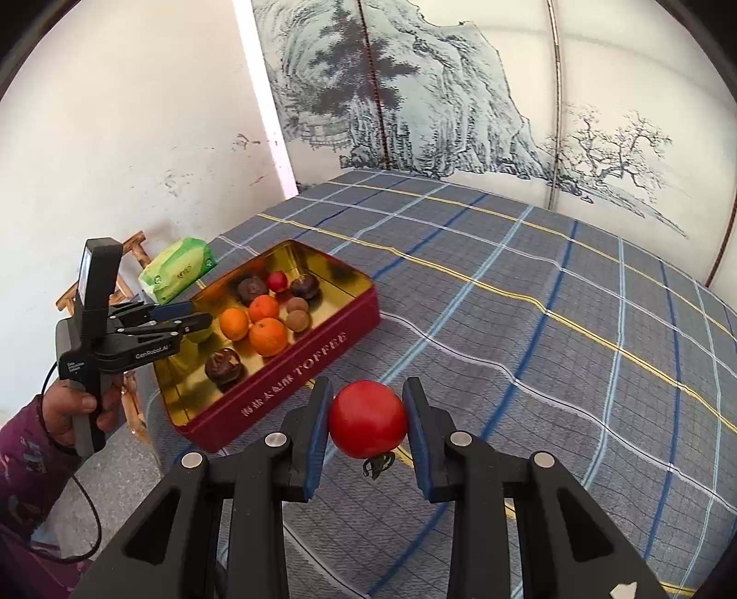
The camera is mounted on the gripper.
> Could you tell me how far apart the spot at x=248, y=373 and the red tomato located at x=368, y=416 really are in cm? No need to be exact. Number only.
23
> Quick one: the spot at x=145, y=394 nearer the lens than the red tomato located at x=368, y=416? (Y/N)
N
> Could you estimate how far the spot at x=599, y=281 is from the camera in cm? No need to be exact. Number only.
30
